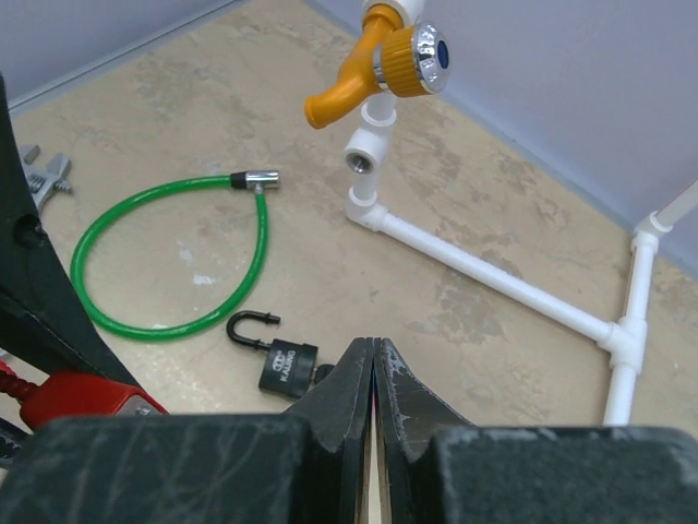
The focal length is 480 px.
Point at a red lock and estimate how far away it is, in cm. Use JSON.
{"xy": [76, 393], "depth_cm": 12.3}
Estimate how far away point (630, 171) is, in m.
0.652
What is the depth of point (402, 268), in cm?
57.7
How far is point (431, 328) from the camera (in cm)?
54.7
